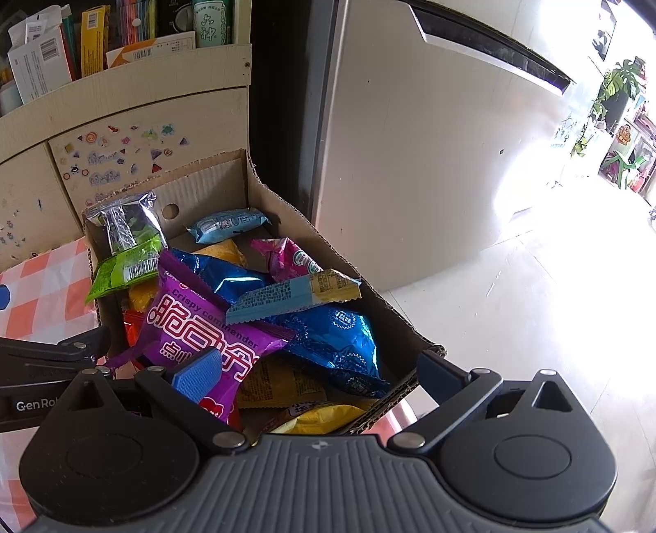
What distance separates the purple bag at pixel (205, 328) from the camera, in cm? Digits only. 15.0
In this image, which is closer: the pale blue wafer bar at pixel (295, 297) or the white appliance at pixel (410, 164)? pale blue wafer bar
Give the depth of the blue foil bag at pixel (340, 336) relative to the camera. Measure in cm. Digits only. 19.0
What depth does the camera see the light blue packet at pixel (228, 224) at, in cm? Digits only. 28.2
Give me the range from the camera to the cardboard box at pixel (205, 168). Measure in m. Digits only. 0.292
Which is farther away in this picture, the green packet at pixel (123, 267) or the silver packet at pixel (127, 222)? silver packet
